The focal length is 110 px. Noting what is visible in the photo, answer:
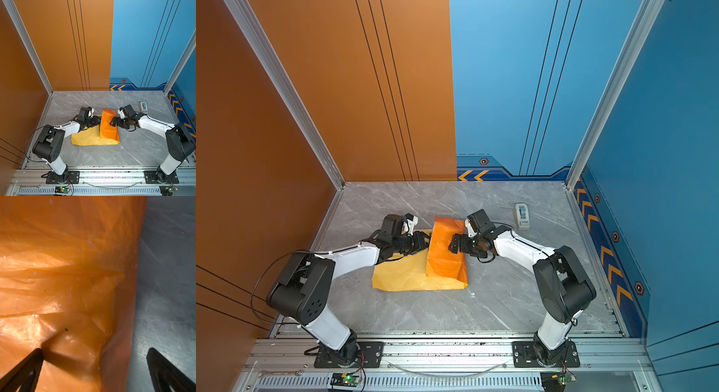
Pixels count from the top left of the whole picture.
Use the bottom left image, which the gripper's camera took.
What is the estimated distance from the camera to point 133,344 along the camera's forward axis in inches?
5.83

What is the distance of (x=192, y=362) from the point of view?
0.119 meters

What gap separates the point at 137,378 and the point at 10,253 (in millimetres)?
186

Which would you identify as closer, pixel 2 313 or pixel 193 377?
pixel 2 313

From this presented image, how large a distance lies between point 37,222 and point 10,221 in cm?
1.6

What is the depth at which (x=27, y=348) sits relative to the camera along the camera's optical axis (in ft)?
0.308

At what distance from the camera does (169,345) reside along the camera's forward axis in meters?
0.128

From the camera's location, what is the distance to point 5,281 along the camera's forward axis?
7.5cm

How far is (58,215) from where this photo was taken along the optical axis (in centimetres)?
6.3

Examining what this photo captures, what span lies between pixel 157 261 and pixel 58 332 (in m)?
0.121

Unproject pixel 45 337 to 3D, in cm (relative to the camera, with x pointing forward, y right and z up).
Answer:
(8.8, -4.2, -3.2)

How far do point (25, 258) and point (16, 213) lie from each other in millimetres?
25

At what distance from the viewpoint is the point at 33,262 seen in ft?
0.219

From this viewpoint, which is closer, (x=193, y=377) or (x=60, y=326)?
(x=60, y=326)

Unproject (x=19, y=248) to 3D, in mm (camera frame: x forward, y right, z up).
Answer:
(64, -48, 26)

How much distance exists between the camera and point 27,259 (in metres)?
0.066

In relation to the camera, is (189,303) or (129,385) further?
(129,385)
